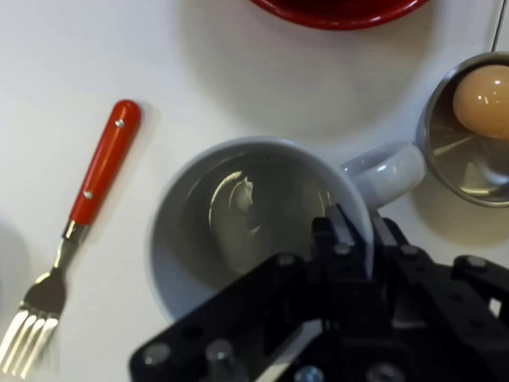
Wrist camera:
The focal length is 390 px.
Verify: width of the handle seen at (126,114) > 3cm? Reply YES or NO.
NO.
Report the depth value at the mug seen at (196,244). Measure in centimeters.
Roughly 19.5cm.
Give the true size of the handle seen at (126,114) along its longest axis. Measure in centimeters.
Roughly 9.1cm.
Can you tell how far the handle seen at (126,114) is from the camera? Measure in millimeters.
Roughly 254mm.
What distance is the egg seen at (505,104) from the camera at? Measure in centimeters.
Roughly 22.9cm.
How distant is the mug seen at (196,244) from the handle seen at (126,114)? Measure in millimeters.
Roughly 114mm.
